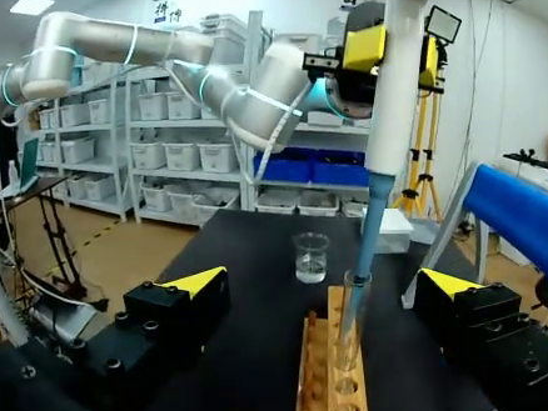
The distance from the camera to the test tube @ (352, 319) is 19.2 centimeters.
Relative to the camera, the rack @ (332, 400) sits at a depth of 19.0 centimeters.
The camera is separated from the pipette @ (390, 64) by 12.1 centimeters.
The depth of the spot at (439, 377) is 25.1 centimeters.
Between the spot at (481, 81) and the spot at (259, 319), the one closer to the camera is the spot at (259, 319).
